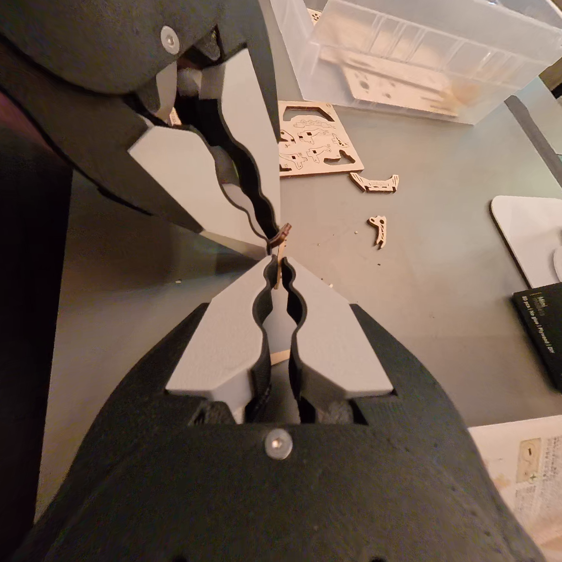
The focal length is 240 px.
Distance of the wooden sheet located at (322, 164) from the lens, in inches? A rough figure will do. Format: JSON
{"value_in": 9}
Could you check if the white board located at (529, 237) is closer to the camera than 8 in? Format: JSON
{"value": false}
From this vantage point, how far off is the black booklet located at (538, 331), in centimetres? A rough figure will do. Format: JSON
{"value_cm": 21}
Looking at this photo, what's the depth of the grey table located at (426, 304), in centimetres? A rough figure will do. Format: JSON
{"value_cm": 20}
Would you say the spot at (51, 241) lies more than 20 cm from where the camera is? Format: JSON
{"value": false}
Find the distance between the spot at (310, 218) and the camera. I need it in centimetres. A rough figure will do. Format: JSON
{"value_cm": 20}
